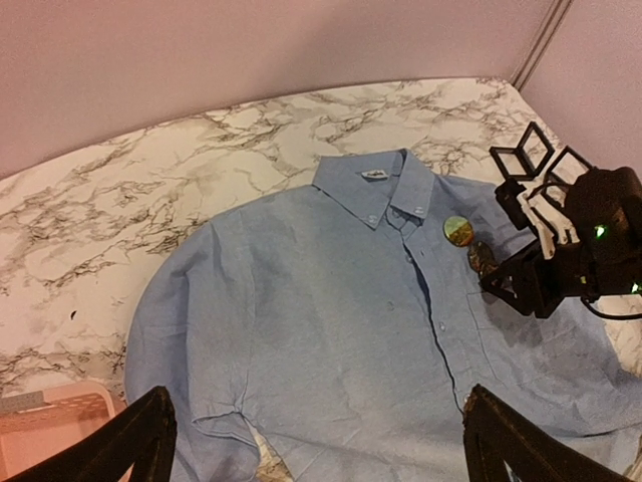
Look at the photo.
Operator question: is the small white label seen at 377,175 on the right of the gripper? Yes or no?
yes

Give the along-axis distance from the fingertip plane to the garment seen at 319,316.
The garment: 22.0 cm.

Distance from the jaw tips to the small white label seen at 377,175 along the approach axis?
Still 38.7 cm.

